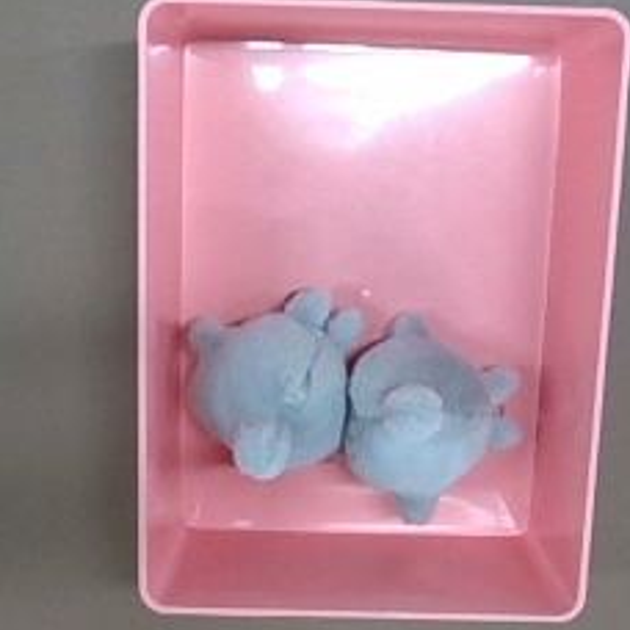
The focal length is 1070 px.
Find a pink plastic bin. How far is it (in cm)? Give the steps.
Pixel: (402, 156)
Opposite edges: (364, 613), (385, 3)
Size in the image = √((385 - 364)² + (613 - 3)²) = 610 px
Actual size ≈ 32.8 cm
Distance from the camera = focal length · actual size / size in the image = 1070 · 32.8 / 610 = 57.5 cm
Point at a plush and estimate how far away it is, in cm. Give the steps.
Pixel: (272, 371)
Opposite edges: (195, 410), (347, 368)
Size in the image = √((347 - 195)² + (410 - 368)²) = 158 px
Actual size ≈ 8.9 cm
Distance from the camera = focal length · actual size / size in the image = 1070 · 8.9 / 158 = 60.3 cm
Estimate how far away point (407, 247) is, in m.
0.638
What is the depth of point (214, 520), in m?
0.676
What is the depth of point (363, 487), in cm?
67.0
